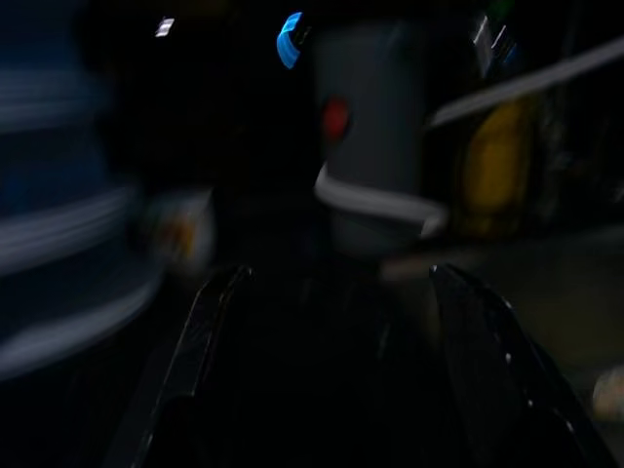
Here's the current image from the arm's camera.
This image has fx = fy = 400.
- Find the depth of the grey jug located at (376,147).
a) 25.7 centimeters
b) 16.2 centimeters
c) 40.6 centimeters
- c) 40.6 centimeters
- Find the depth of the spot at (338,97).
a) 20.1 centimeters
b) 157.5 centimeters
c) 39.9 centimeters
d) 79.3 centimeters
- c) 39.9 centimeters
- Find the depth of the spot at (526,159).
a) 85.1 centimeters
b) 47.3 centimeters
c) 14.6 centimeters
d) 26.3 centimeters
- b) 47.3 centimeters
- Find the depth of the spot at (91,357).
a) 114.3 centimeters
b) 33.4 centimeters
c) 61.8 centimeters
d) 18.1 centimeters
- b) 33.4 centimeters
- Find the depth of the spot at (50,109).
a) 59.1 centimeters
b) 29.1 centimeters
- b) 29.1 centimeters
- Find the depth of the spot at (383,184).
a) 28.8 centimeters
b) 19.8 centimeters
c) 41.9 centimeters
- c) 41.9 centimeters
